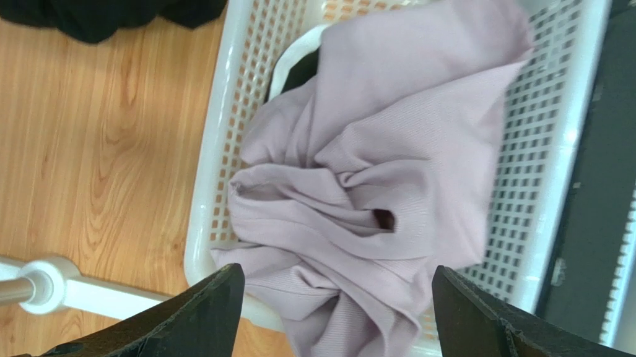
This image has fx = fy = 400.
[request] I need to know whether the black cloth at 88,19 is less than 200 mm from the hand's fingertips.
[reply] no
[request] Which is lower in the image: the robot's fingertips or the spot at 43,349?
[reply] In the image, the spot at 43,349 appears lower than the robot's fingertips.
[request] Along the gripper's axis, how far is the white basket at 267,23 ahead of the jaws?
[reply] That'd be 27.1 cm.
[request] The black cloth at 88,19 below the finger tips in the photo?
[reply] No.
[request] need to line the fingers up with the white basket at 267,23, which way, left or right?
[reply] Going by the photo, left.
